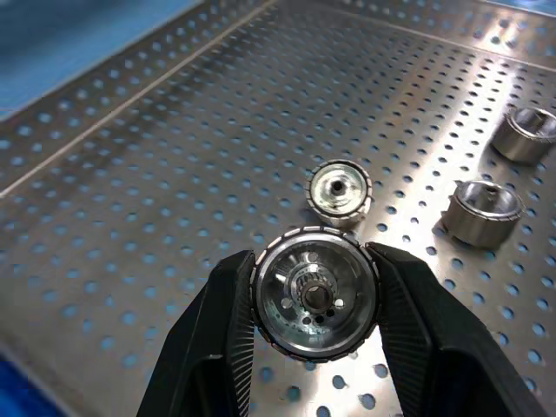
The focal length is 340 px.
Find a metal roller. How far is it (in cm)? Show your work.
Pixel: (483, 213)
Endpoints: (470, 243), (495, 183)
Size in the image = √((495 − 470)² + (243 − 183)²) = 65 px
True size ≈ 3.8 cm
Depth = focal length × true size / size in the image = 340 × 3.8 / 65 = 19.9 cm
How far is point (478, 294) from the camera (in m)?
0.189
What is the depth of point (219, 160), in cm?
24.3
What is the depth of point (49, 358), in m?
0.167
